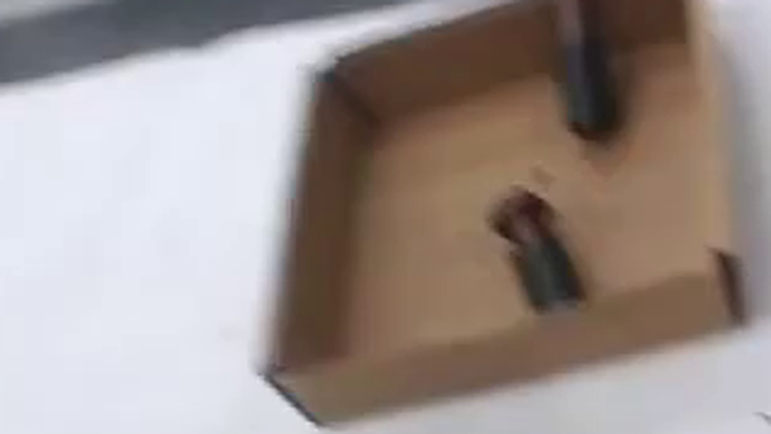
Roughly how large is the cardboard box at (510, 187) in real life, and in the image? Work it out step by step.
Real size ≈ 15.8 cm
Edges: (288, 245), (724, 132)
Apparent size = √((724 - 288)² + (245 - 132)²) = 450 px
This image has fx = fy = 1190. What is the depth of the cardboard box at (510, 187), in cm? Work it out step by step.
Depth = focal length · real size / apparent size = 1190 · 15.8 / 450 = 41.8 cm
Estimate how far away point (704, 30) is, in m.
0.404
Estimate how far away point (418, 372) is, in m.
0.380
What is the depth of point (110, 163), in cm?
55.2
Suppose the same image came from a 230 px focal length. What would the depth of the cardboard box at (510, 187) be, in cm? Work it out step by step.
Depth = focal length · real size / apparent size = 230 · 15.8 / 450 = 8.1 cm
